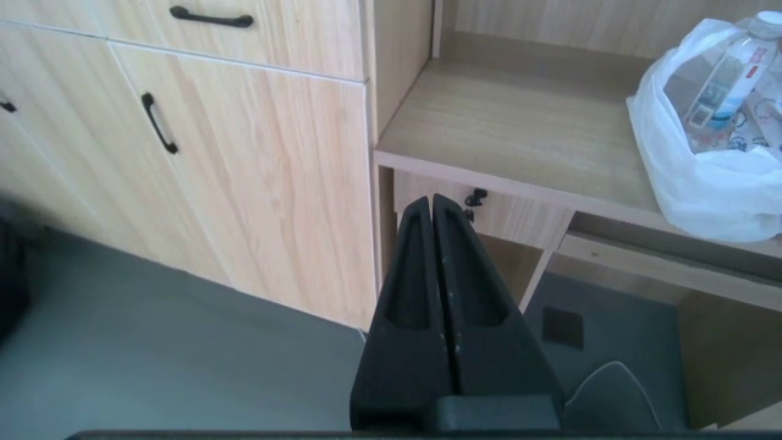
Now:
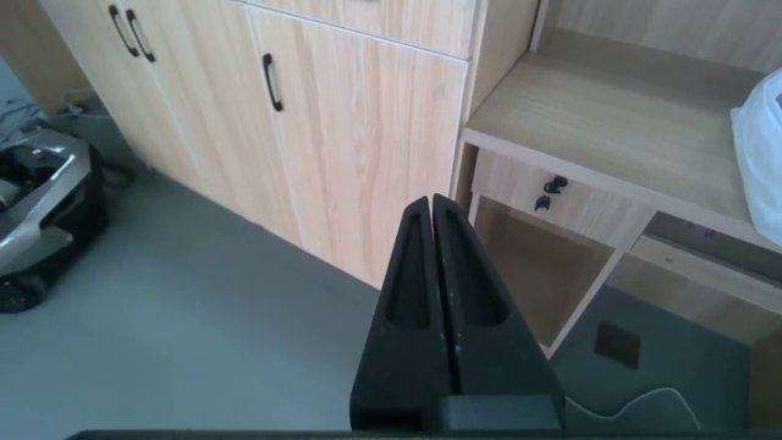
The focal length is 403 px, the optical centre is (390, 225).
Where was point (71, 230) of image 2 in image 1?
out of view
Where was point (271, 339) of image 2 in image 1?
[212, 394]
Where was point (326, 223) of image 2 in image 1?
[252, 260]
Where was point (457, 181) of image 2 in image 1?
[378, 204]
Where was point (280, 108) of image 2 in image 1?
[174, 149]
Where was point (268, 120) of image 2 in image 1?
[164, 163]
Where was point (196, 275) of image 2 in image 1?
[115, 339]
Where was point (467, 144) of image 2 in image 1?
[381, 167]
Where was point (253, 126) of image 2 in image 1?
[149, 171]
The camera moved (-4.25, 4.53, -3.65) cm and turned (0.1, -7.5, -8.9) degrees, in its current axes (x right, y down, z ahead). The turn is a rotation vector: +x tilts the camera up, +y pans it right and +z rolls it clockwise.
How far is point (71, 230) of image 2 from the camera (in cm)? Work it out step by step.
Match in image 1: out of view, so can't triangulate
Depth ~ 105.1 cm
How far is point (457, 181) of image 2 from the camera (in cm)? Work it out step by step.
Match in image 1: (378, 204)
Lens distortion: small
With the camera's turn undone = (378, 204) rotated by (-0.1, 7.5, 8.9) degrees = (434, 207)
Parallax in y = 207 - 181 = 26 px
Pixels from centre = 207 - 225 = -18 px
Depth = (focal length * move down - pixels from centre * move ahead) / parallax = (403 * 4.53 - (-18) * (-3.65)) / 26 = (1825.59 - 65.7) / 26 = 1759.89 / 26 = 67.7 cm
